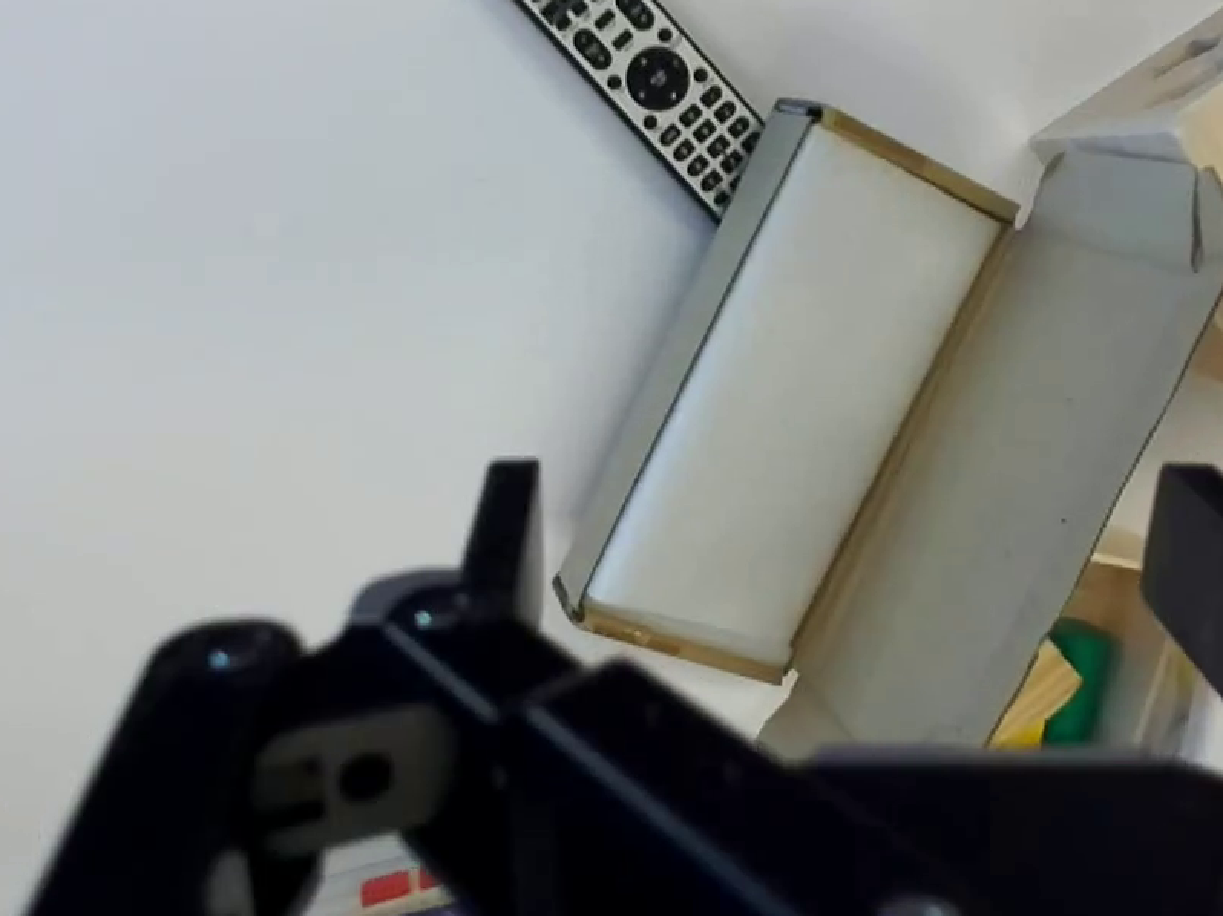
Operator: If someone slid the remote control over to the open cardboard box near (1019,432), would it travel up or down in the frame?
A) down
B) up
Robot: A
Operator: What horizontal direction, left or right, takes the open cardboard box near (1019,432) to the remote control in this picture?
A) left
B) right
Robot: A
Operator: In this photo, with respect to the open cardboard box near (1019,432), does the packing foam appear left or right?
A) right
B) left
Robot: B
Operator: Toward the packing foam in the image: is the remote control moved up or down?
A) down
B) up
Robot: A
